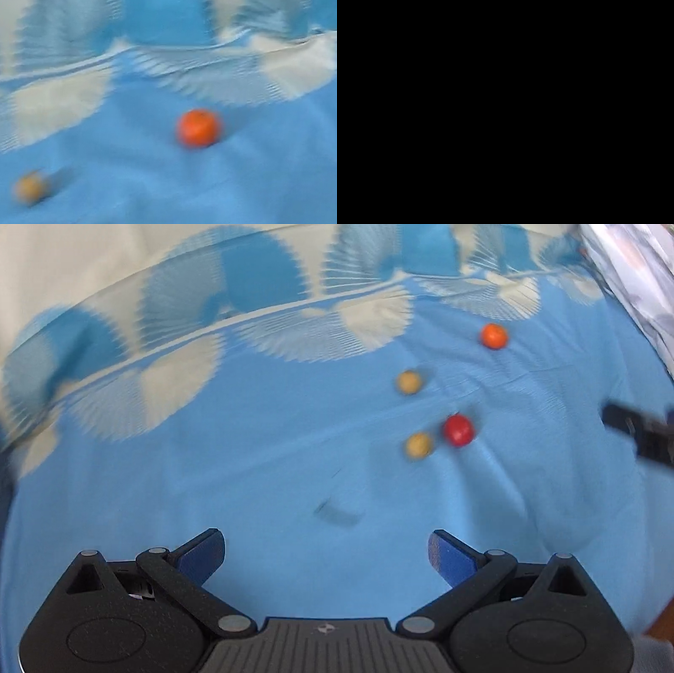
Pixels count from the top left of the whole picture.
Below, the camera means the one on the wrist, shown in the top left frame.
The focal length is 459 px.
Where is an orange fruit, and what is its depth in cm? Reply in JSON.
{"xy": [197, 128], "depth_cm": 41.7}
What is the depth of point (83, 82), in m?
0.511
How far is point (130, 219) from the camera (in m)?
0.352
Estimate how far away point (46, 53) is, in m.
0.538
